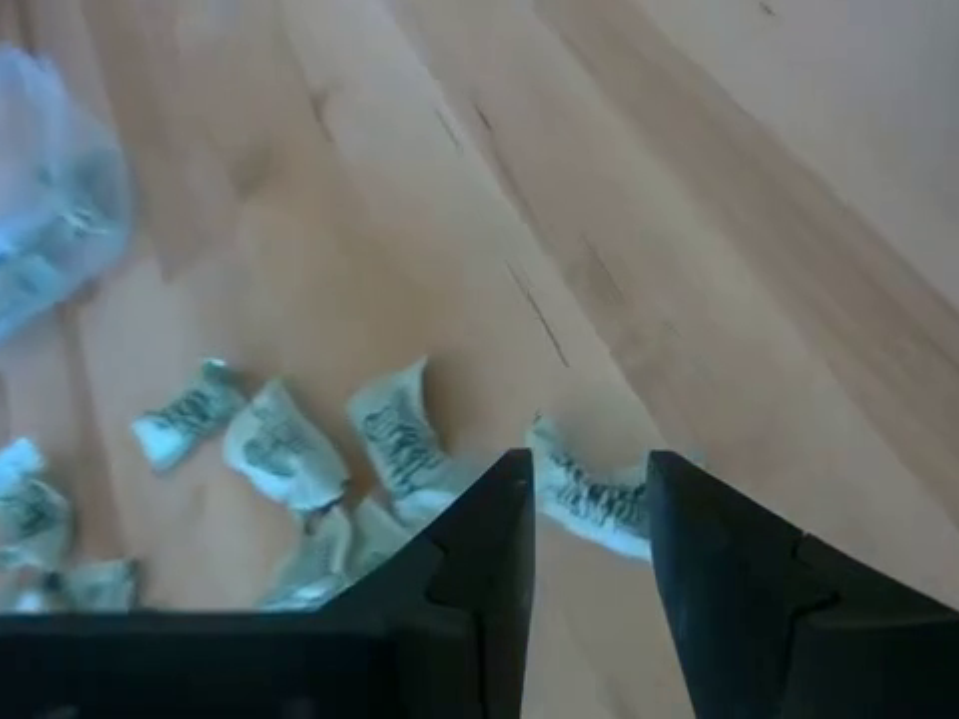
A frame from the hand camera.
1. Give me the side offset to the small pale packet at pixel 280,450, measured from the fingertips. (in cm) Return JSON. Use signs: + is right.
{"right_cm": -8.7}
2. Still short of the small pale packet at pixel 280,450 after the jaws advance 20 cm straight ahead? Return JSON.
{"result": false}
